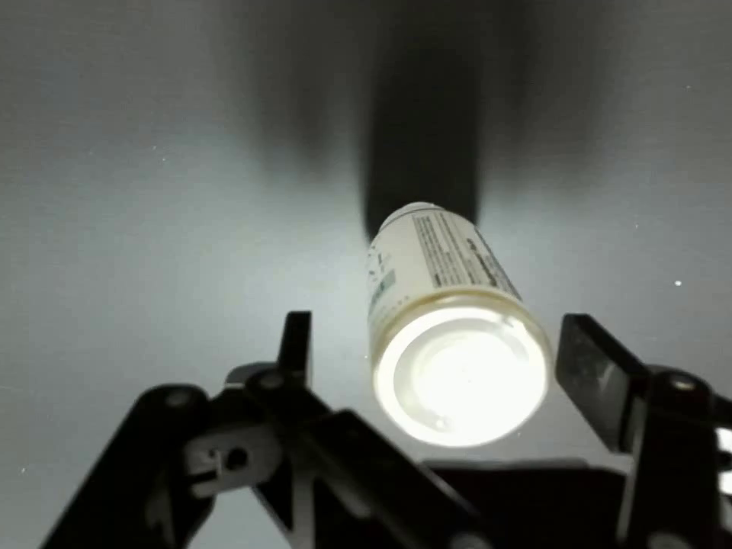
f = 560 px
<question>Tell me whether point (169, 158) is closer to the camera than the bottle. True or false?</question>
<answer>false</answer>
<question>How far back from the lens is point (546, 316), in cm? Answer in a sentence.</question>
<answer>The distance from the camera to point (546, 316) is 27 cm.</answer>
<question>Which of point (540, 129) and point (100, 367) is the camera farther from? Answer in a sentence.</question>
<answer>Between point (540, 129) and point (100, 367), the greater distance from the camera belongs to point (100, 367).</answer>
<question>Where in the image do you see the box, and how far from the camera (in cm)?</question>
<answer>This photo doesn't show any box.</answer>
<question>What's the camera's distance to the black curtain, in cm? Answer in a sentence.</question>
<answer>This image doesn't seem to have a black curtain in it.</answer>
